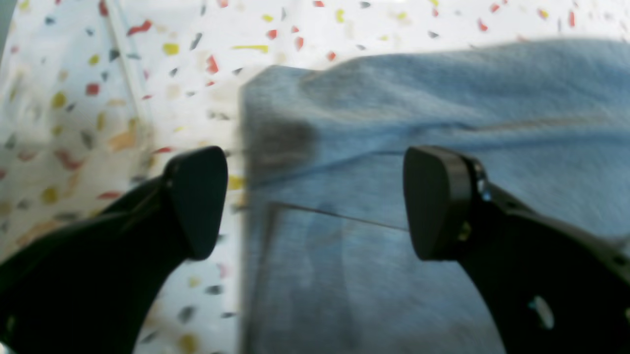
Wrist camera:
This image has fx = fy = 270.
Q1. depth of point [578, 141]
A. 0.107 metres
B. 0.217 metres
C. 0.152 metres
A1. B. 0.217 metres

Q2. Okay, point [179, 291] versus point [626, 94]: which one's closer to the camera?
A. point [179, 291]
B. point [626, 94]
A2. A. point [179, 291]

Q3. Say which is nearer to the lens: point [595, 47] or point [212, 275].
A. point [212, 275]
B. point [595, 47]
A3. A. point [212, 275]

